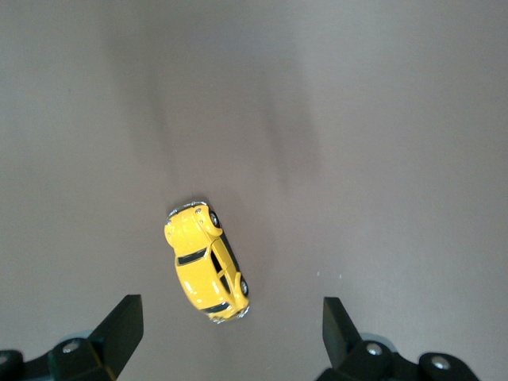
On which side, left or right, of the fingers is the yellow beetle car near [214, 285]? left
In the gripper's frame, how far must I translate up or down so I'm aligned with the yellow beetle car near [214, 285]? down 2.9 centimetres
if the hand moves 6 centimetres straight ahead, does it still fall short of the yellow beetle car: yes
